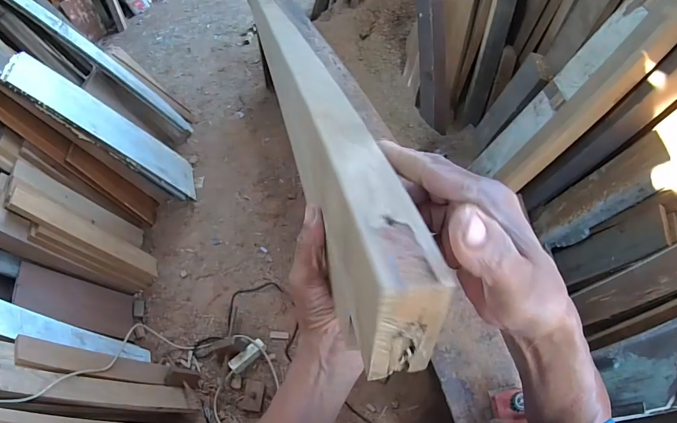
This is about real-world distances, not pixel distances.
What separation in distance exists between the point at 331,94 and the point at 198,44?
10.584 feet

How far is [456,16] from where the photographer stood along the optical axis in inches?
58.69

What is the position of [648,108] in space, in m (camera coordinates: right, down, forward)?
(0.776, -0.301, 0.774)

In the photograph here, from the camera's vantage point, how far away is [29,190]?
1.28 m

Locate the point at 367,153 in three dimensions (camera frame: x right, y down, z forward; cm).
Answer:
(1.9, -3.8, 26.2)

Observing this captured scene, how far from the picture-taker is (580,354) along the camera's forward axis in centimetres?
25.2

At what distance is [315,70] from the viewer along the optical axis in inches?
15.44

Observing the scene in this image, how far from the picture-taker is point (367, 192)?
9.07 inches

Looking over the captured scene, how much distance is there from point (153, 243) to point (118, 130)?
1.973 ft

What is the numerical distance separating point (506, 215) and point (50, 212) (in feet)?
5.39

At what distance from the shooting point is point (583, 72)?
0.95 m

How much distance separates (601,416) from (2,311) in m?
1.50

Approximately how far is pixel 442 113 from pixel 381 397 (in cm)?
118.7

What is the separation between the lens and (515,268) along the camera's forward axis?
18.4 centimetres

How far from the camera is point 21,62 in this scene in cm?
124.3

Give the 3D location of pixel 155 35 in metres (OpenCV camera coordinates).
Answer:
(-1.648, -1.755, 3.338)

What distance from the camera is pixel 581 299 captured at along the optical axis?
1021 mm

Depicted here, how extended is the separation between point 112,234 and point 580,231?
71.45 inches
